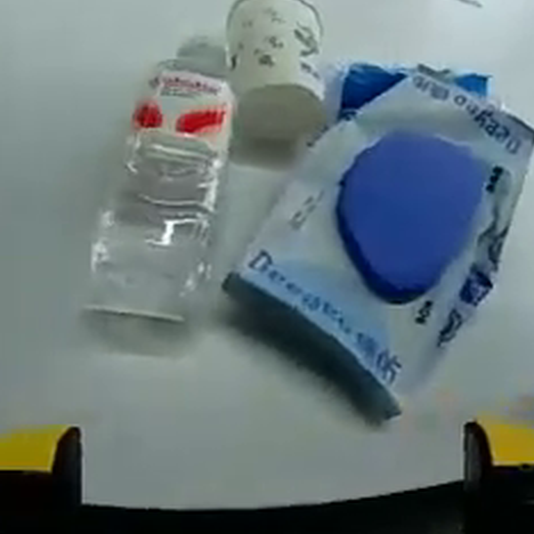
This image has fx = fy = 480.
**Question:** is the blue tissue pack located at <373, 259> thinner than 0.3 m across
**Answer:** yes

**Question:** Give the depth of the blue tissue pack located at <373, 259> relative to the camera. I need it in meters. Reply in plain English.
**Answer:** The distance between the lens and the blue tissue pack located at <373, 259> is 0.24 m.

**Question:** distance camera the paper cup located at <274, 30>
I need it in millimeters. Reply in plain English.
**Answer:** The paper cup located at <274, 30> has a depth from the camera of 279 mm.

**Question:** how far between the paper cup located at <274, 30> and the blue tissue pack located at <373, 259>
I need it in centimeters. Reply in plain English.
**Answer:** Straight-line distance, the paper cup located at <274, 30> to the blue tissue pack located at <373, 259>: 15 cm.

